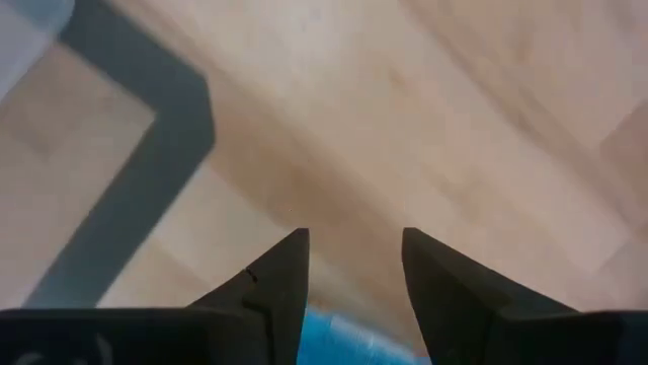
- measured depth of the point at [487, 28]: 0.157 m
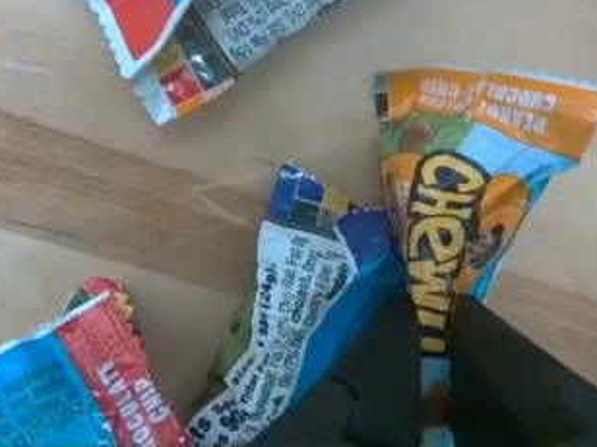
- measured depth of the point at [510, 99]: 0.100 m
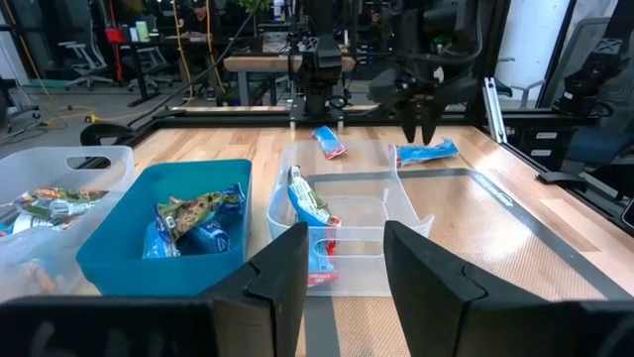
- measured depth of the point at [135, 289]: 0.248 m
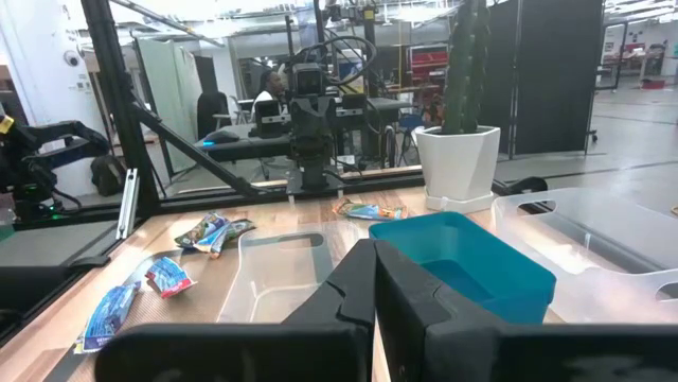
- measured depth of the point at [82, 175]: 3.389 m
